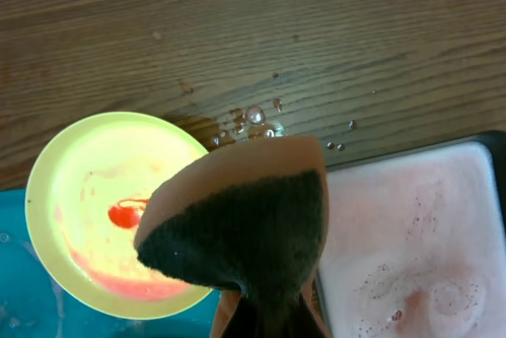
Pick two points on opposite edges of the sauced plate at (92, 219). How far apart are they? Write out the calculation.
Actual size ≈ 18.6 cm
Edges: (114, 112), (119, 317)
Size in the image = √((119 − 114)² + (317 − 112)²) = 205 px
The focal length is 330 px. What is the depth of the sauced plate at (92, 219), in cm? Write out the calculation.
Distance from the camera = focal length × actual size ÷ size in the image = 330 × 18.6 ÷ 205 = 29.9 cm
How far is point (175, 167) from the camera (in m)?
0.287
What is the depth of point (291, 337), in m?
0.065
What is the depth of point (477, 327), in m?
0.305
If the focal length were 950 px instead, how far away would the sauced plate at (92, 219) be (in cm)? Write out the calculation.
Distance from the camera = focal length × actual size ÷ size in the image = 950 × 18.6 ÷ 205 = 86.2 cm
